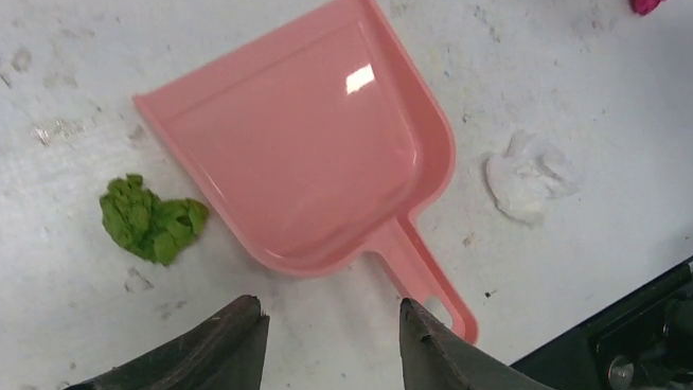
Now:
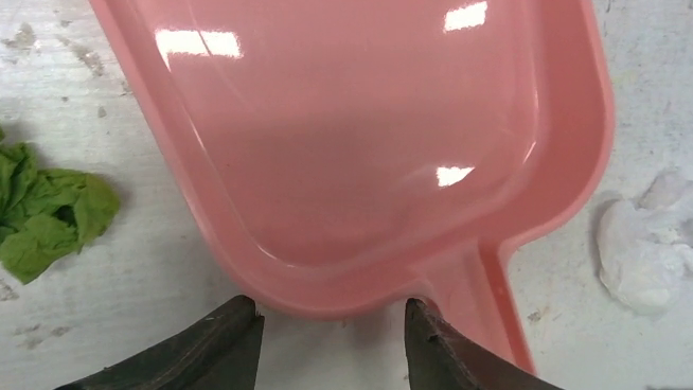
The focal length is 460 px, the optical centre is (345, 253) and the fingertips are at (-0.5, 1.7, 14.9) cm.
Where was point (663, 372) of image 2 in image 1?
[562, 263]
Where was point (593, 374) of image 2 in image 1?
[516, 274]
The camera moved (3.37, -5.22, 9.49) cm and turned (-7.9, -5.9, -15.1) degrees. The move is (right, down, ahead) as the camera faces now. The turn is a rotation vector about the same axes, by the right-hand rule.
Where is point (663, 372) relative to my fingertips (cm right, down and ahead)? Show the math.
In image 1: (562, 263)
Lens distortion: small
Corrected for the turn = (562, 263) rotated by (7.9, 5.9, 15.1) degrees = (620, 265)
Disparity in y = 265 - 372 = -107 px
Pixels from centre = 265 - 253 = 12 px
Depth = (focal length × move down - pixels from centre × move ahead) / disparity = (460 × (-5.22) - 12 × 9.49) / (-107) = (-2401.2 - 113.88) / (-107) = -2515.08 / (-107) = 23.5 cm
Right of the camera ≈ 16.5 cm
Down from the camera ≈ 6.2 cm
From the fingertips = (right, down, depth) - fingertips = (16.5, 6.2, 23.5) - (-0.5, 1.7, 14.9) = (17.0, 4.5, 8.6) cm
Between the fingers? no
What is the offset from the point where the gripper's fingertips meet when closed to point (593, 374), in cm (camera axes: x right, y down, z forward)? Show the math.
In image 1: (516, 274)
Lens distortion: small
Corrected for the turn = (516, 274) rotated by (7.9, 5.9, 15.1) degrees = (567, 263)
Disparity in y = 263 - 374 = -111 px
Pixels from centre = 263 - 253 = 10 px
Depth = (focal length × move down - pixels from centre × move ahead) / disparity = (460 × (-5.22) - 10 × 9.49) / (-111) = (-2401.2 - 94.9) / (-111) = -2496.1 / (-111) = 22.5 cm
Right of the camera ≈ 12.4 cm
Down from the camera ≈ 5.9 cm
From the fingertips = (right, down, depth) - fingertips = (12.4, 5.9, 22.5) - (-0.5, 1.7, 14.9) = (12.9, 4.2, 7.6) cm
Between the fingers? no
